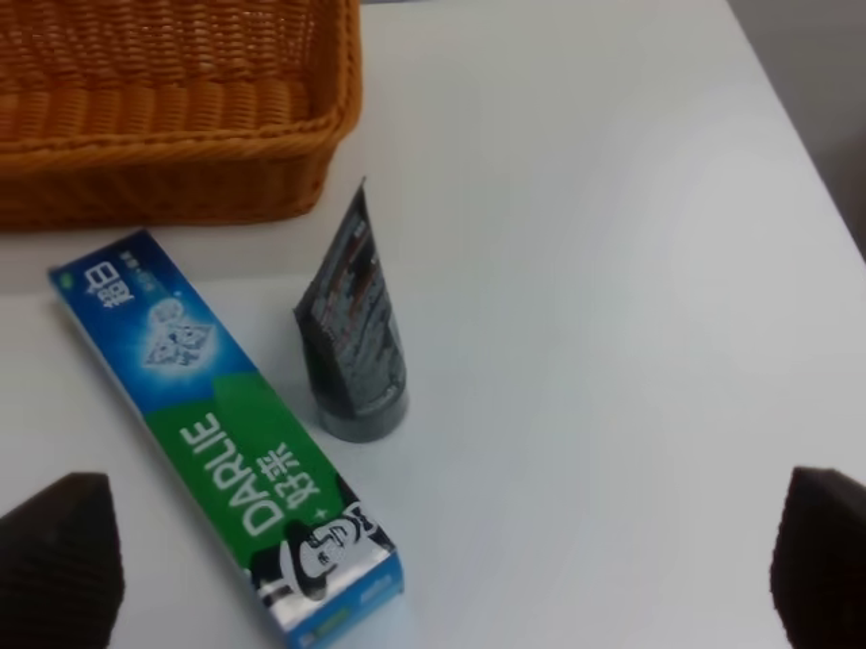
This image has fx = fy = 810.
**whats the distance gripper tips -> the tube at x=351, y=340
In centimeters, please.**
23.5cm.

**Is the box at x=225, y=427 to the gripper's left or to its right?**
Left.

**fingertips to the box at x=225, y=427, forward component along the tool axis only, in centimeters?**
23.2cm.

